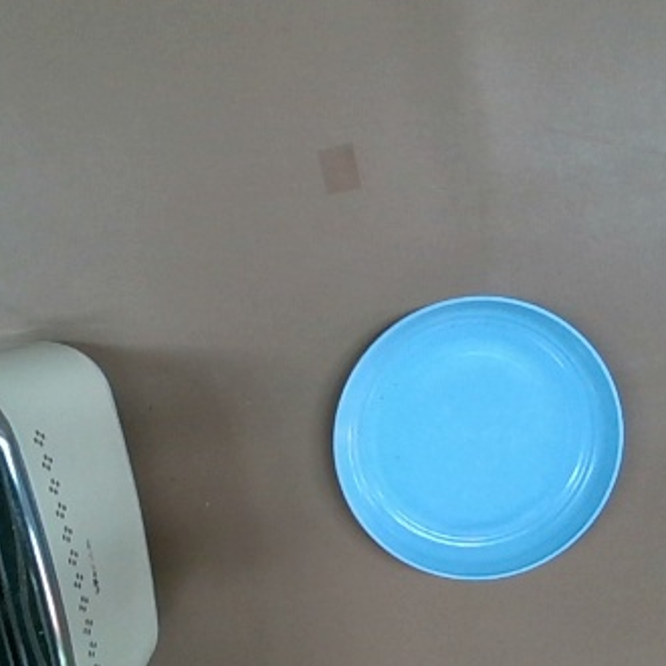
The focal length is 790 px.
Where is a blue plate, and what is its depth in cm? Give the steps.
Position in the image: (479, 428)
Edge pixels: (334, 437), (622, 437)
Apparent size = 622 − 334 = 288 px
Physical size ≈ 19.9 cm
Depth = focal length × physical size / apparent size = 790 × 19.9 / 288 = 54.6 cm
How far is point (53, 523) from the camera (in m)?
0.396
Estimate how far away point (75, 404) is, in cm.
46.0
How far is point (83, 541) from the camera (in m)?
0.429
